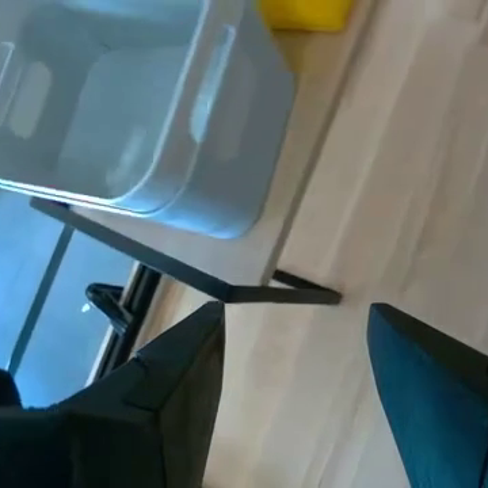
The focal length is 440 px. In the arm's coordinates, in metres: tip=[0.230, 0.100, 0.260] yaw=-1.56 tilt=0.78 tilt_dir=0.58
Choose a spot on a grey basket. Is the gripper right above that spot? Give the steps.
Grey basket: at (111, 122)
Going straight down, the gripper lands at: (444, 359)
Gap right in the picture ≈ -0.203 m
Gap up in the picture ≈ 0.179 m
Picture right, in the arm's axes = (cos(yaw), sin(yaw)) = (cos(-1.56), sin(-1.56)) = (0.011, -1.000)
Picture up, in the arm's axes = (-sin(yaw), cos(yaw)) = (1.000, 0.011)
Move = gap right × picture right + gap up × picture up = -0.203 × (0.011, -1.000) + 0.179 × (1.000, 0.011) = (0.177, 0.205) m
Target = tip + move = (0.230, 0.100) + (0.177, 0.205) = (0.407, 0.305) m
Distance to move = √(0.177² + 0.205²) = 0.271 m
Lined up (within 0.02 m)? 0.271 ≥ 0.02, so no
